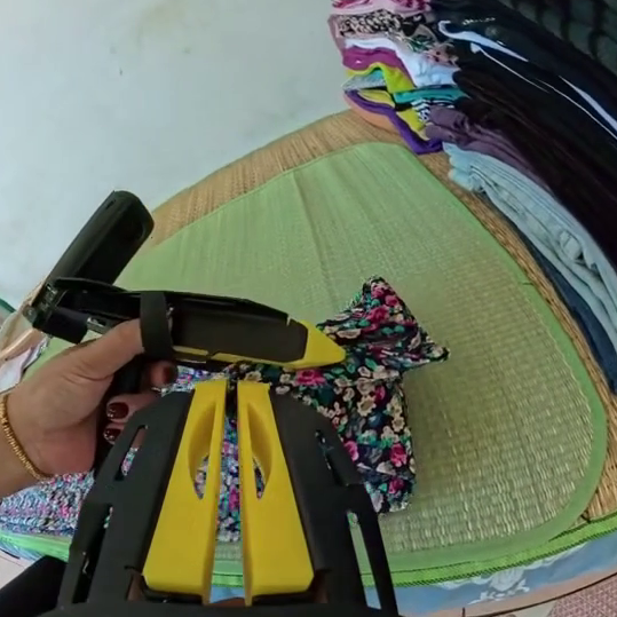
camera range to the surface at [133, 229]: 194 mm
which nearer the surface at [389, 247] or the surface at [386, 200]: the surface at [389, 247]
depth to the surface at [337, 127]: 630 mm
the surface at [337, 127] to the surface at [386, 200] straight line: 327 mm
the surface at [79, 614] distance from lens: 27 mm
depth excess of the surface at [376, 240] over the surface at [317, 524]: 300 mm
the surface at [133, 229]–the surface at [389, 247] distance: 250 mm
